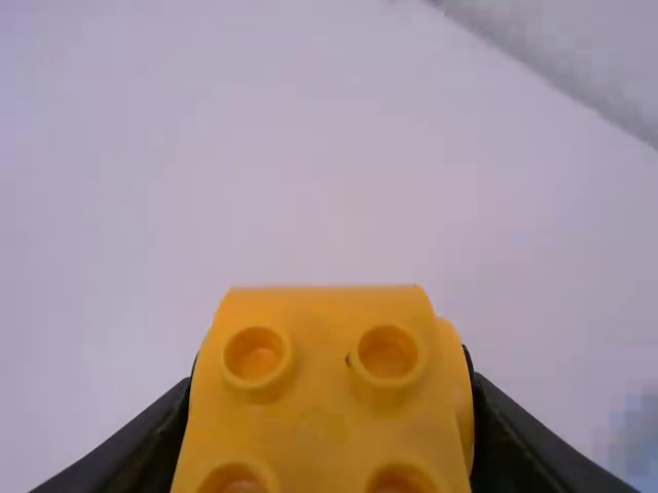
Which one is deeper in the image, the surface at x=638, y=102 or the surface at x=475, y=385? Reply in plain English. Farther: the surface at x=638, y=102
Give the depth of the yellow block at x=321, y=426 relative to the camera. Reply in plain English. The depth is 6.4 cm.
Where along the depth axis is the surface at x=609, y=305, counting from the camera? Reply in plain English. Depth: 25.5 cm.
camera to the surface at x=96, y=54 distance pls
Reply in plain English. I'd say 29.4 cm.
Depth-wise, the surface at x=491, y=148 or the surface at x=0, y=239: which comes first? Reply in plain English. That would be the surface at x=0, y=239.
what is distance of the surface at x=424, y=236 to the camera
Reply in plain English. 26.1 cm, roughly.
